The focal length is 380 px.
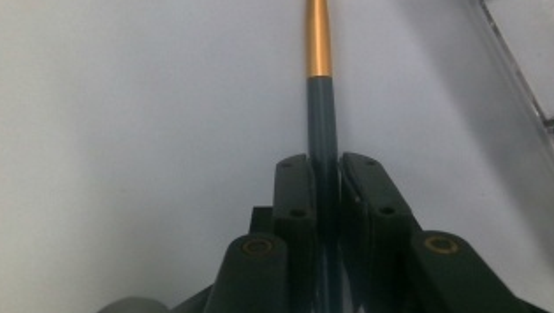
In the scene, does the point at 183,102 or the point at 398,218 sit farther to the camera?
the point at 183,102

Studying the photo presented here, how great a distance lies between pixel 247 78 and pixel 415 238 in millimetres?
72

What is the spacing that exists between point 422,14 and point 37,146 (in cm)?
12.5

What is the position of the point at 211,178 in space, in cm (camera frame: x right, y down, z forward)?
(-1.9, 0.7, 11.5)

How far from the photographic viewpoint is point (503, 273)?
0.104m

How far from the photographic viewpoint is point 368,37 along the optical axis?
0.113m

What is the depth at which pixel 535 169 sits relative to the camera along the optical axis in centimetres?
10.5

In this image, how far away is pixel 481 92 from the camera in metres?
0.108

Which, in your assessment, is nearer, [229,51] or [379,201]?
[379,201]

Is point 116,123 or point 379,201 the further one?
point 116,123

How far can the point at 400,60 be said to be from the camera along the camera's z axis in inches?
4.40

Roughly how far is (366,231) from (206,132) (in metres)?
0.064

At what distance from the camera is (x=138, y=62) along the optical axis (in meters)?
0.121

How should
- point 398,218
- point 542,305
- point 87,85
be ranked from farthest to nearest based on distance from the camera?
point 87,85, point 542,305, point 398,218

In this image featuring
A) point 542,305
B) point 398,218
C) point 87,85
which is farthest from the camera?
point 87,85

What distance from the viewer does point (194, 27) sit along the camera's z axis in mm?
120

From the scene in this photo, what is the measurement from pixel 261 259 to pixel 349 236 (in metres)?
0.027

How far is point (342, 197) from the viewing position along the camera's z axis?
89 millimetres

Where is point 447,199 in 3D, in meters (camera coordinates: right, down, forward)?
(0.049, 0.012, 0.107)

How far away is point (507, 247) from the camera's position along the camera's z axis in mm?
104

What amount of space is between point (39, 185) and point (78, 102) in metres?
0.028

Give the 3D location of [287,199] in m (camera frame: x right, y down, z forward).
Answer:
(0.002, 0.009, 0.076)
